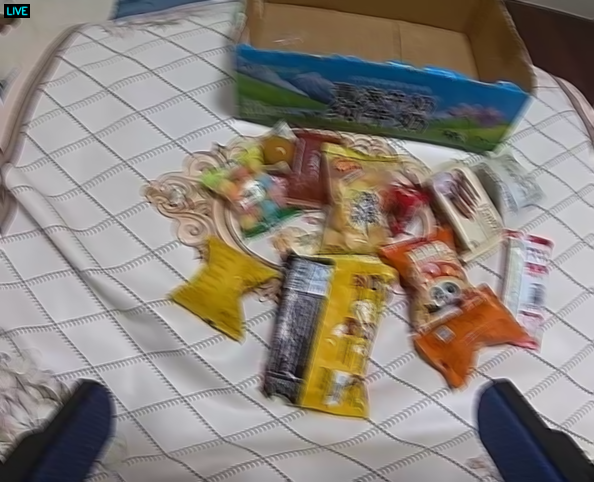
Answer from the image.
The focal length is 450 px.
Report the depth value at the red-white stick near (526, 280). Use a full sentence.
In camera coordinates, the red-white stick near (526, 280) has a depth of 47.5 cm.
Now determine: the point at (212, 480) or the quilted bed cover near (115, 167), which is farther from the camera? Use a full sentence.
Between the quilted bed cover near (115, 167) and the point at (212, 480), the one that lies farther from the camera is the quilted bed cover near (115, 167).
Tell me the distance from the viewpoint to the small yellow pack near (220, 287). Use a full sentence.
From the lens, the small yellow pack near (220, 287) is about 44.2 cm away.
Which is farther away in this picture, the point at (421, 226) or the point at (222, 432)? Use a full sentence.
Of the point at (421, 226) and the point at (222, 432), the more remote from the camera is the point at (421, 226).
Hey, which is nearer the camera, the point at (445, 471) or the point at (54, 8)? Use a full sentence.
Looking at the point at (445, 471) and the point at (54, 8), what sits nearer the lens is the point at (445, 471).
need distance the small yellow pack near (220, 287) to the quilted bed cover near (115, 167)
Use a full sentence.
The distance from the small yellow pack near (220, 287) to the quilted bed cover near (115, 167) is 19.4 cm.
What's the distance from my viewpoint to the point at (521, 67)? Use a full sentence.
The distance between the lens and the point at (521, 67) is 43.6 cm.
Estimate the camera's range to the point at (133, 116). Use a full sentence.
The distance between the lens and the point at (133, 116) is 51.3 cm.
